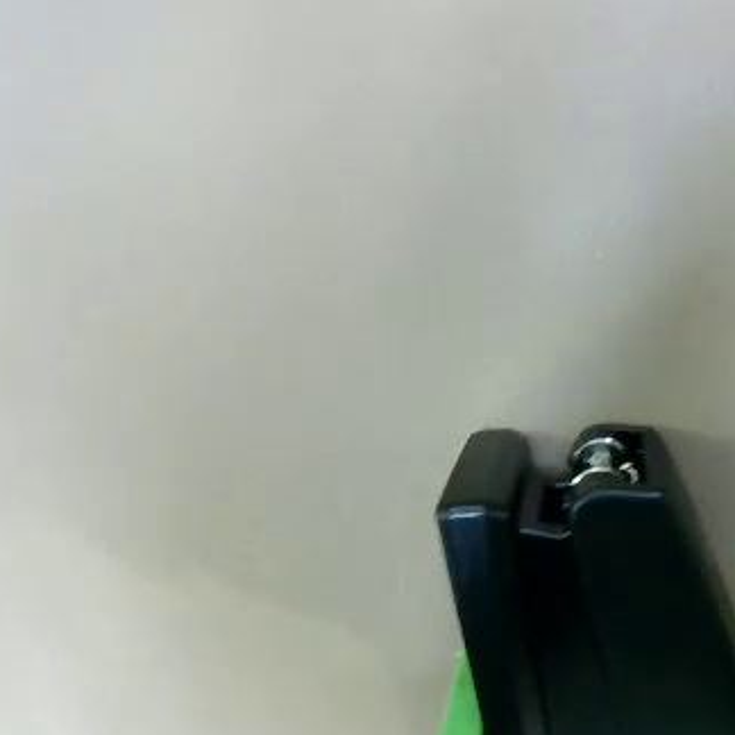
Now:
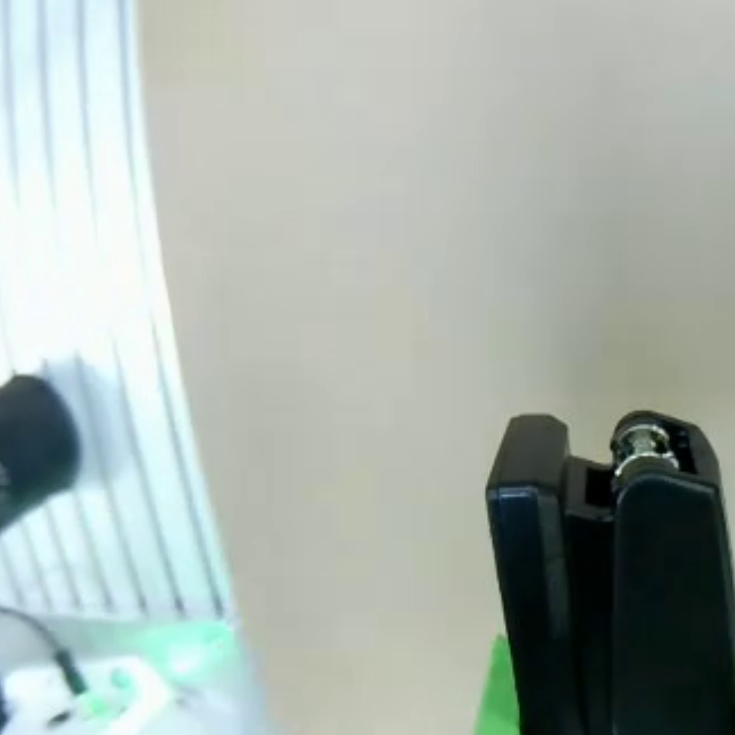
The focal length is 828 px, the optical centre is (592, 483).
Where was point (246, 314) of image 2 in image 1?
out of view
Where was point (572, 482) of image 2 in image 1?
on the gripper
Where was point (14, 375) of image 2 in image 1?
out of view
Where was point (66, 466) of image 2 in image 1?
out of view
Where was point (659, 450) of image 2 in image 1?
on the gripper
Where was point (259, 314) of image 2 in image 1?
out of view
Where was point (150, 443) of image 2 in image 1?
out of view
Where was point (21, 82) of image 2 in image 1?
out of view
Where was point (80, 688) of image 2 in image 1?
out of view
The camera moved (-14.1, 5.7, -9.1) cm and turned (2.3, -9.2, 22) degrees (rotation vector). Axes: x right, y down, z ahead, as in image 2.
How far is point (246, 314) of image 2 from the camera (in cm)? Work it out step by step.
Match in image 1: out of view, so can't triangulate
Depth ≈ 25.5 cm
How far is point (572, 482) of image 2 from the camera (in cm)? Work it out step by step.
Match in image 1: it moves with the camera, so can't triangulate
Depth ≈ 12.0 cm
